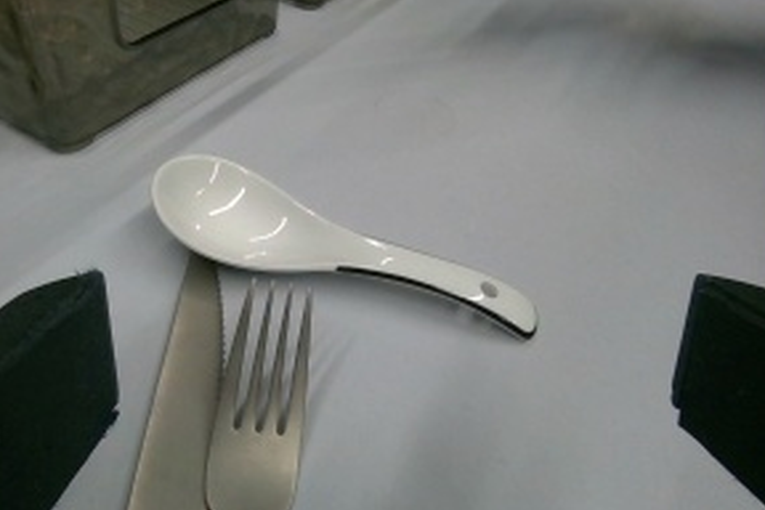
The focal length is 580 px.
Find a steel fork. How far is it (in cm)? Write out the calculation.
Pixel: (258, 426)
Endpoints: (217, 425), (302, 434)
Apparent size = sqrt((302 - 217)^2 + (434 - 425)^2) = 85 px
Actual size: about 2.3 cm
Distance from the camera = focal length * actual size / apparent size = 580 * 2.3 / 85 = 15.7 cm
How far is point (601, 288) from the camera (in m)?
0.214
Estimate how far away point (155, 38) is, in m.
0.236
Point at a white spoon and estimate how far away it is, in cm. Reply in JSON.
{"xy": [232, 216], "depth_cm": 20.2}
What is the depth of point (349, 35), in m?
0.327
